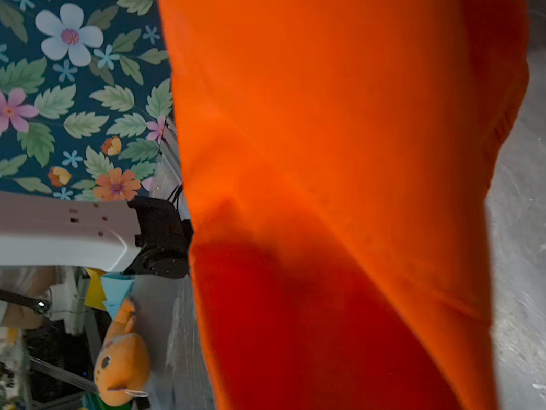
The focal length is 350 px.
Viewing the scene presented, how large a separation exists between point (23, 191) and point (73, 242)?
16.09 inches

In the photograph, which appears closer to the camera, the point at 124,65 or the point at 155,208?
the point at 155,208

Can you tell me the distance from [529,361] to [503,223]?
89mm

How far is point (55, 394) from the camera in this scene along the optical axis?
10.430 feet

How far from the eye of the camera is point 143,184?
789 mm

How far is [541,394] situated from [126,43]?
707 mm

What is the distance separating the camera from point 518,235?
0.230m

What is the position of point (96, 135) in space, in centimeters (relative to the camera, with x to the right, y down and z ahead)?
(-32.6, -12.4, 68.9)

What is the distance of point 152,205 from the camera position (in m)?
0.455

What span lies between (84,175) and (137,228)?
1.227 ft

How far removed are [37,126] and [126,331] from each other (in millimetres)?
438

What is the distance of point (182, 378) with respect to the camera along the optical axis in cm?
65.4

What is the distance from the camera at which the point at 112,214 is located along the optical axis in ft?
1.344

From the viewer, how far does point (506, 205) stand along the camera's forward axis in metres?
0.237

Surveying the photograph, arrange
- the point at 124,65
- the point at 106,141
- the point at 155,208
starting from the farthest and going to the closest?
1. the point at 106,141
2. the point at 124,65
3. the point at 155,208

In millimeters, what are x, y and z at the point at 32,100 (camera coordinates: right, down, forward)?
(-391, -162, 611)

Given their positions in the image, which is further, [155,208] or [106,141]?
[106,141]

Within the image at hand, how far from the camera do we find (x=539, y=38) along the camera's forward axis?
0.217m

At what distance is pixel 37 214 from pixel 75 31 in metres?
0.369

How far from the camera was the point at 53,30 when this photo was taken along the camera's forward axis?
22.57 inches

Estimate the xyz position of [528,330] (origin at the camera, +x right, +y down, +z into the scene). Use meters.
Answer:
(0.175, 0.080, 0.227)

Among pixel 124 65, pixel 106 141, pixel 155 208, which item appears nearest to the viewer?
pixel 155 208
